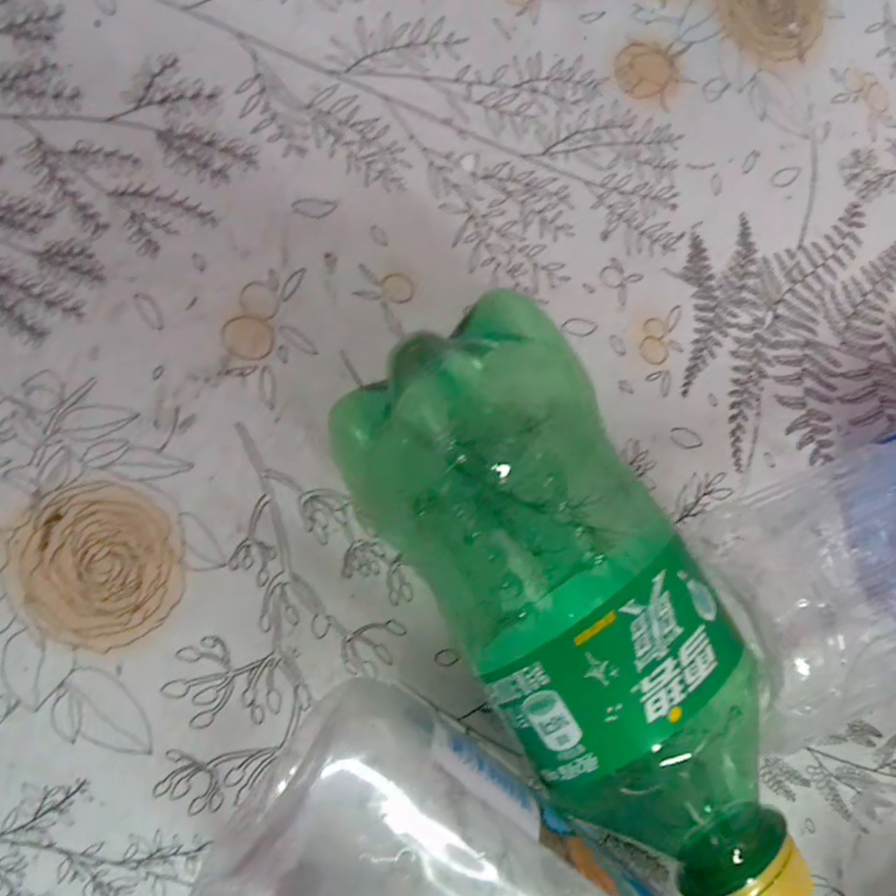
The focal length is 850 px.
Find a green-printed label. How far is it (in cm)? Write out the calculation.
Pixel: (593, 703)
Opposite edges: (524, 747), (723, 609)
Size in the image = √((723 - 524)² + (747 - 609)²) = 242 px
Physical size ≈ 5.5 cm
Depth = focal length × physical size / size in the image = 850 × 5.5 / 242 = 19.3 cm
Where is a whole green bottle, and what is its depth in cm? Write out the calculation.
Pixel: (485, 471)
Opposite edges: (491, 696), (701, 572)
Size in the image = √((701 - 491)² + (696 - 572)²) = 244 px
Physical size ≈ 5.5 cm
Depth = focal length × physical size / size in the image = 850 × 5.5 / 244 = 19.2 cm
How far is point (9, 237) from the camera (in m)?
0.21
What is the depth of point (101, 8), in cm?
22.0
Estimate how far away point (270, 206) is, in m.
0.23
